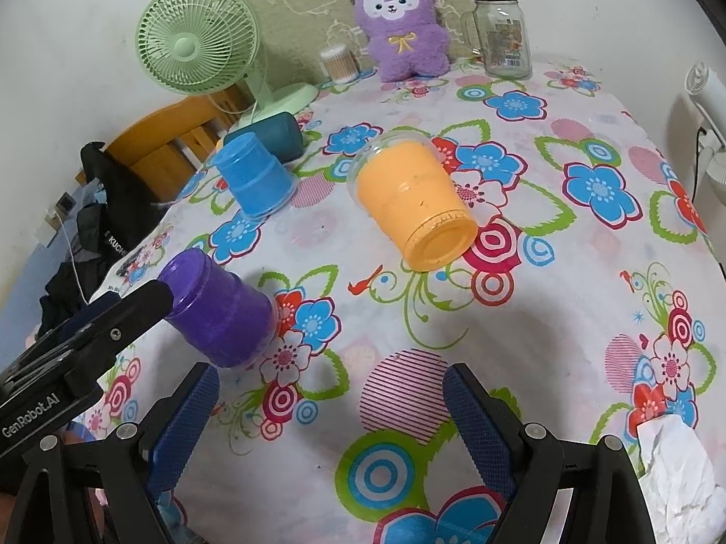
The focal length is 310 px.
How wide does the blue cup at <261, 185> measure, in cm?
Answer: approx. 5.9 cm
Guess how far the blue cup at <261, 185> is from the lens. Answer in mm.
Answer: approx. 295 mm
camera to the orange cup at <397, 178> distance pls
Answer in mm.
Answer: approx. 185 mm
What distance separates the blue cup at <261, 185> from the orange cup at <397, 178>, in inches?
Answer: approx. 6.3 in
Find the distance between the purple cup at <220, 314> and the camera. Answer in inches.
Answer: approx. 7.4 in
